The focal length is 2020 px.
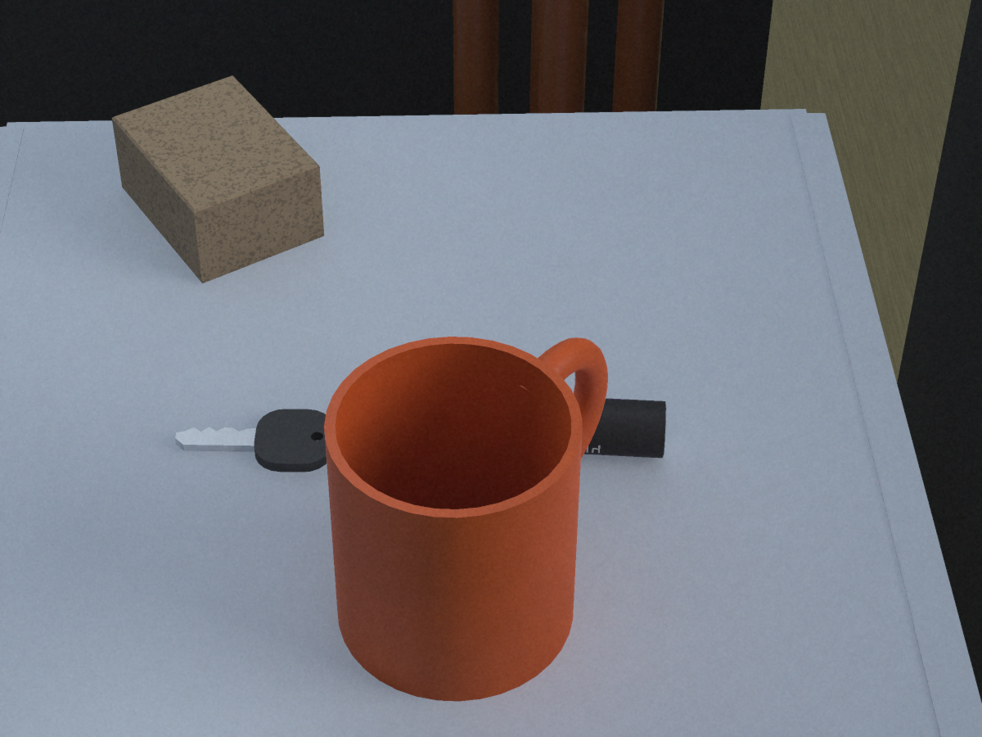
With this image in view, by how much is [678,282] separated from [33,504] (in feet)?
0.775

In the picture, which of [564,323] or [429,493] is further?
[564,323]

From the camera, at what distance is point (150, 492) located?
0.639 meters

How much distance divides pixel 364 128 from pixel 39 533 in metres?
0.230

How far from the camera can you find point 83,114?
139.8 cm

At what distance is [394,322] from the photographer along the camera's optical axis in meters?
0.699

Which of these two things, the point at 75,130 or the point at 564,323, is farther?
the point at 75,130

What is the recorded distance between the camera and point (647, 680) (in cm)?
58.5

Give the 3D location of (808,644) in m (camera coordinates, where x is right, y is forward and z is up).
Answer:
(0.093, 0.595, -0.081)

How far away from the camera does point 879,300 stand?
8.075 feet

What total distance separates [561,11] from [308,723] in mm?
614

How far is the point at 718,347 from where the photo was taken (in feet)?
2.265

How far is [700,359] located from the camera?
27.01 inches

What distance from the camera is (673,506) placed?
2.087 feet

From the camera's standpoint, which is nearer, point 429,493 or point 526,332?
point 429,493

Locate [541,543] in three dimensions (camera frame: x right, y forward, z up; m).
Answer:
(0.014, 0.548, -0.047)

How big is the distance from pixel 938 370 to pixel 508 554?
993 millimetres
